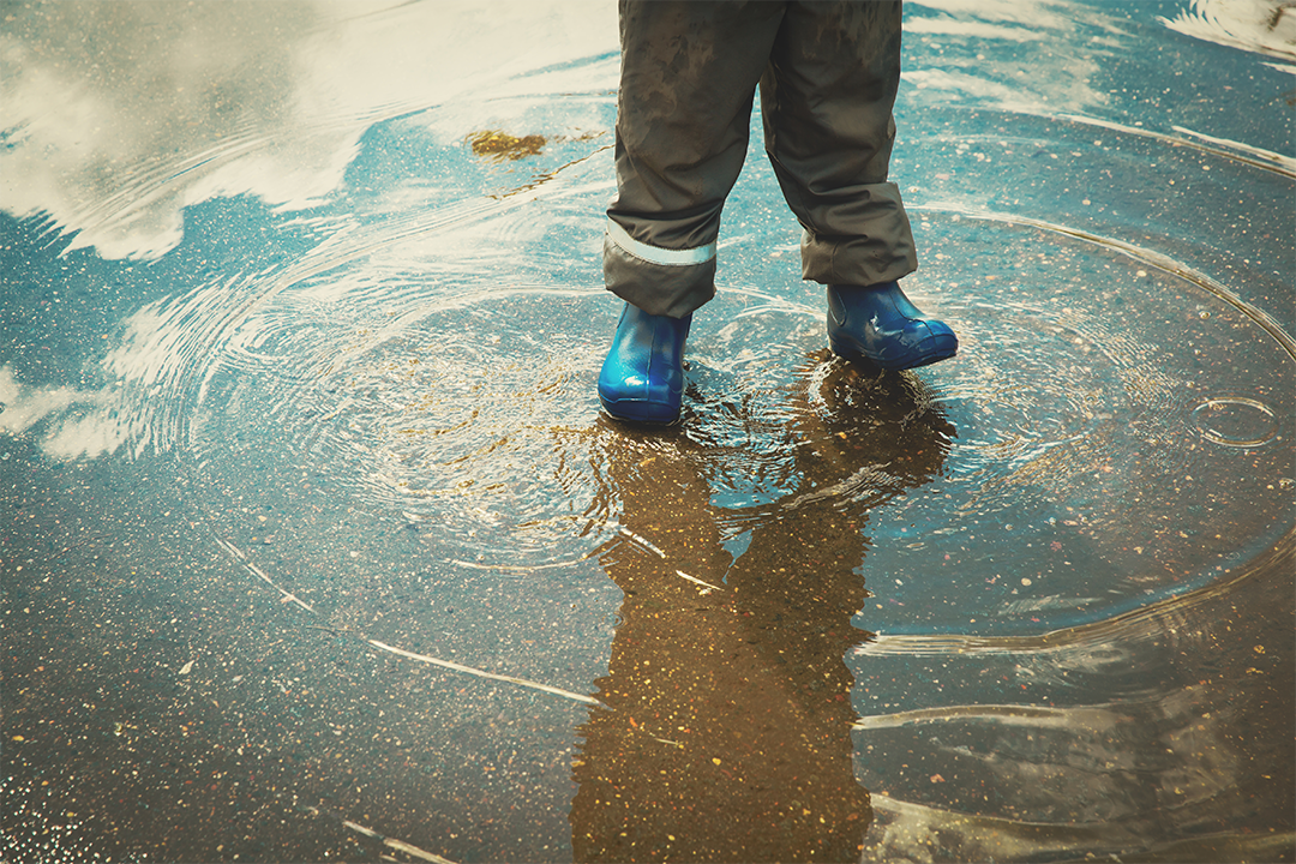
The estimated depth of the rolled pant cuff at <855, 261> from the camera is 134.4 cm.
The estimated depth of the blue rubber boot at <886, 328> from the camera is 133.6 cm.
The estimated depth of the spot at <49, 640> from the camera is 113.5 cm.
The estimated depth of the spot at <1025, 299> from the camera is 150.5 cm.
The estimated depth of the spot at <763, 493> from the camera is 125.0 cm.
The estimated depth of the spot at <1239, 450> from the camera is 126.6 cm.
